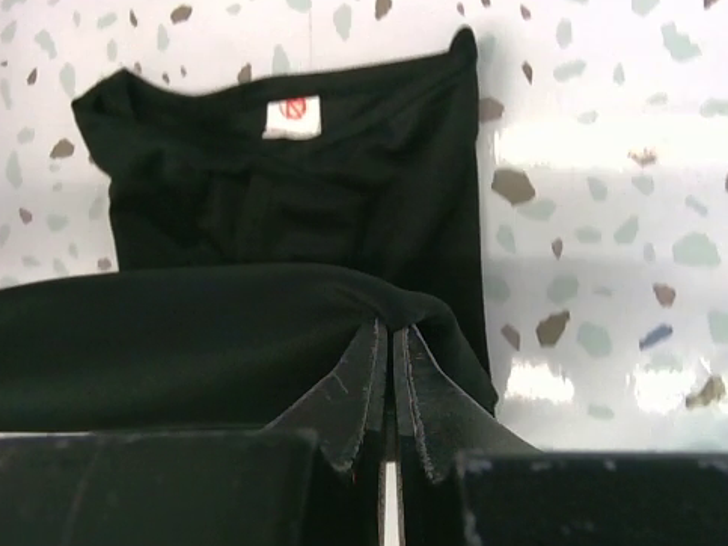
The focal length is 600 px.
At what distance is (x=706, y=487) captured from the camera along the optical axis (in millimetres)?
31

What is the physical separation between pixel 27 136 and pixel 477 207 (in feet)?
0.918

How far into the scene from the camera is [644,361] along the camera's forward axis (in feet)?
0.874

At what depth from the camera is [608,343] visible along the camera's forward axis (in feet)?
0.889

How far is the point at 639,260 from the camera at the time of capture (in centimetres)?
26.1

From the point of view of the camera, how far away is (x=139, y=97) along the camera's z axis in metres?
0.334

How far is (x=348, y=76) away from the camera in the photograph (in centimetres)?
29.4

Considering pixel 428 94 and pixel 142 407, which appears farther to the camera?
pixel 428 94

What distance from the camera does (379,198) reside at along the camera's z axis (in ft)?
0.971

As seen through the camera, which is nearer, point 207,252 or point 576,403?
point 576,403

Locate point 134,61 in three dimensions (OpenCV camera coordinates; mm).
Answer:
(-129, -119, 337)

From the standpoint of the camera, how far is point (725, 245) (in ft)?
0.814

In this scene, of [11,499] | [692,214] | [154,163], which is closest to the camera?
[11,499]

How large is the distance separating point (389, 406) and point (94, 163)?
31.7 cm

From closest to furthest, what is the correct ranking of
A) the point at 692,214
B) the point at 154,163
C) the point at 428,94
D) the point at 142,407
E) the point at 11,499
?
the point at 11,499 < the point at 142,407 < the point at 692,214 < the point at 428,94 < the point at 154,163

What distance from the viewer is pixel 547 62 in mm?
263

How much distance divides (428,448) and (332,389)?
1.15 inches

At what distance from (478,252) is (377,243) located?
0.050 meters

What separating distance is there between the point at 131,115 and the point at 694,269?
29.7cm

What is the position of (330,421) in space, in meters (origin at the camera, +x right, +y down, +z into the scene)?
(-0.005, 0.021, 0.084)

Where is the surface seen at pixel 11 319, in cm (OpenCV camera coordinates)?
(-13.4, 1.7, 23.1)

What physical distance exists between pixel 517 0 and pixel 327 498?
27.0 centimetres

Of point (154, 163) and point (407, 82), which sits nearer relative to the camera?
point (407, 82)
